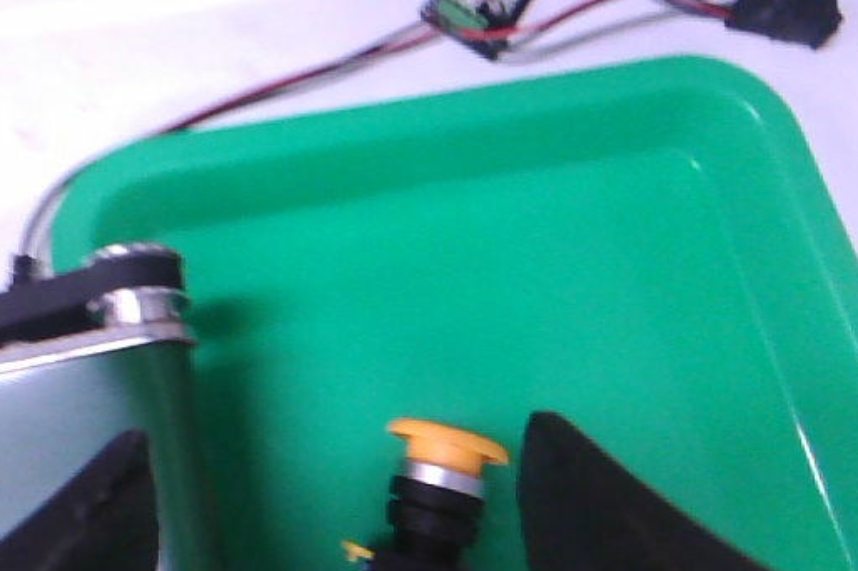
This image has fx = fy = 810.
How deep is the green tray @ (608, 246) relative to the fingertips, in the gripper's pointing direction?
a) 30.1 inches
b) 61.0 inches
c) 14.9 inches
d) 7.4 inches
d
How far left or right should I steer the arm to line up with the green tray?
a) right 4.0 inches
b) left 4.0 inches
a
